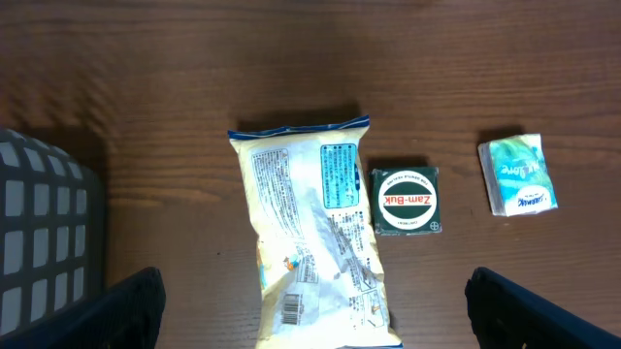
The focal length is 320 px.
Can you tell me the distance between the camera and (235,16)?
34.4 centimetres

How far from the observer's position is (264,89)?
1.098 ft

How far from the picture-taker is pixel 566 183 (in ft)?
1.060

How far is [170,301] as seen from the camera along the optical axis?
0.311 metres

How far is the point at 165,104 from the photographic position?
33.3 cm

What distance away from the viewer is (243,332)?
0.308 metres

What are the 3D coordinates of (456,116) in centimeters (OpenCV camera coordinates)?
(15.1, -6.1, 33.1)

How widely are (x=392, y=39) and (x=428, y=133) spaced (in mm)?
110

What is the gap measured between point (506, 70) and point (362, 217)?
22.8 cm

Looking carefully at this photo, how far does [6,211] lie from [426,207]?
1.032 feet

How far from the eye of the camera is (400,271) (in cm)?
31.4

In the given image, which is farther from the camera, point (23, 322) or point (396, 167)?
point (396, 167)

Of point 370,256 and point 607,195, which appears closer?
point 370,256

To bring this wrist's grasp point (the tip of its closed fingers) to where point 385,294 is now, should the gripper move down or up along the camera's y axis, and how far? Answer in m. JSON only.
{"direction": "down", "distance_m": 0.074}

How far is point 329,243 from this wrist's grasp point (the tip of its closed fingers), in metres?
0.186

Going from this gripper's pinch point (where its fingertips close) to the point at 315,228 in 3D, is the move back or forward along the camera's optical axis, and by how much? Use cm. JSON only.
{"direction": "forward", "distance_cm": 18.3}

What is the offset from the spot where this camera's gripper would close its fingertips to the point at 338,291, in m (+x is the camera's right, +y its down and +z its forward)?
(0.022, 0.066, 0.174)

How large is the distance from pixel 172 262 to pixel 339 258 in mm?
170

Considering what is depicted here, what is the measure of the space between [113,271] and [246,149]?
18.7 centimetres

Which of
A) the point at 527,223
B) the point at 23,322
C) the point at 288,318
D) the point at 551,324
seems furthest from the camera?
the point at 527,223

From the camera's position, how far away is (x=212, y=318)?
0.310m

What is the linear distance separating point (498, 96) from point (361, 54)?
0.152 m

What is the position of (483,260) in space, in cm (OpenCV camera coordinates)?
(17.2, 8.6, 31.5)

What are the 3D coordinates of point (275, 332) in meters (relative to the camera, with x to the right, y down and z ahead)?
(-0.033, 0.135, 0.270)

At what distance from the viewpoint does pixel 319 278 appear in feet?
0.904

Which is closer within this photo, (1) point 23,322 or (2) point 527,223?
(1) point 23,322

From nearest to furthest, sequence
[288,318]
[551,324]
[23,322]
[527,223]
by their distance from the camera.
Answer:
[551,324] < [23,322] < [288,318] < [527,223]
